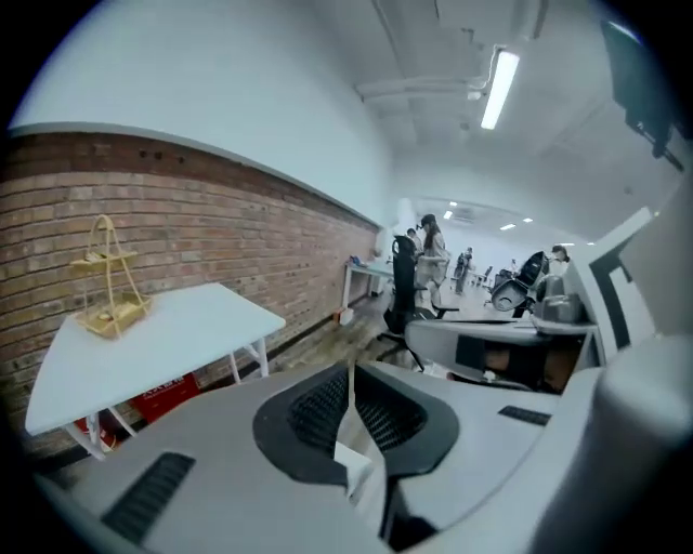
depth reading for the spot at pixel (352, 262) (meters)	2.28
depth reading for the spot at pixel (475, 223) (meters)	3.77
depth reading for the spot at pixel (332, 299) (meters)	2.12
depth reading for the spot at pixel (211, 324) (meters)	0.44
